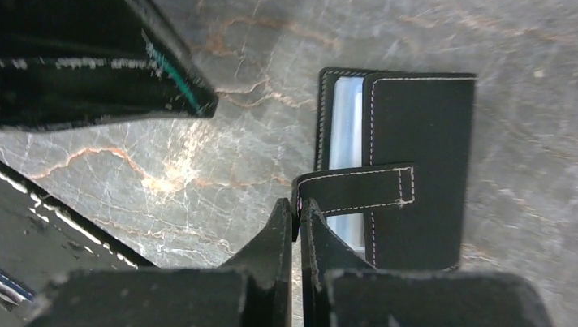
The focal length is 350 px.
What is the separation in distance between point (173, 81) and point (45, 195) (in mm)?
147

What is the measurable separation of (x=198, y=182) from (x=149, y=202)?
3.4 cm

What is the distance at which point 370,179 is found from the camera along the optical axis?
19.0 centimetres

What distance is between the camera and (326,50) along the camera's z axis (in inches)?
7.76

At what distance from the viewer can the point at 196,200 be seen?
21.6 cm

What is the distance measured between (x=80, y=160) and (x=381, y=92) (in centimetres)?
18.5

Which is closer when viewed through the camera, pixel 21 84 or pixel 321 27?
pixel 21 84

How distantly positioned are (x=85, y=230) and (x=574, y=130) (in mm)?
298

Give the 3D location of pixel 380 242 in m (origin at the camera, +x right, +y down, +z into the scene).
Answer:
(0.052, 0.044, 0.195)

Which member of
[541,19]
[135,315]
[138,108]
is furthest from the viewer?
[541,19]

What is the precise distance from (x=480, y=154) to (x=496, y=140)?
0.012 m

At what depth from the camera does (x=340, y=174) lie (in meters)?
0.189

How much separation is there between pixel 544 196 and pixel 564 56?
3.10 inches

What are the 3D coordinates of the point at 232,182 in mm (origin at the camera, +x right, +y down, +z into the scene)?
(-34, 11, 212)

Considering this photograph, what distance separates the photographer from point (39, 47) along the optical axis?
4.26 inches

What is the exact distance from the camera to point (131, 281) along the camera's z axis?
0.113 feet

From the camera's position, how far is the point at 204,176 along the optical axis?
0.214m

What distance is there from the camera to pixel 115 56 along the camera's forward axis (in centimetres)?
12.4

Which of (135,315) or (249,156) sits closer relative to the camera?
(135,315)

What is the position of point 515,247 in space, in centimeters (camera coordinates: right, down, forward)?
(13.4, 5.0, 20.1)

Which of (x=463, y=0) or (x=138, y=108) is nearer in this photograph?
(x=138, y=108)

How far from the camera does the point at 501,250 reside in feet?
0.663

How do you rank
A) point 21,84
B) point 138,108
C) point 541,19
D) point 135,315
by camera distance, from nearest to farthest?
point 135,315 < point 21,84 < point 138,108 < point 541,19
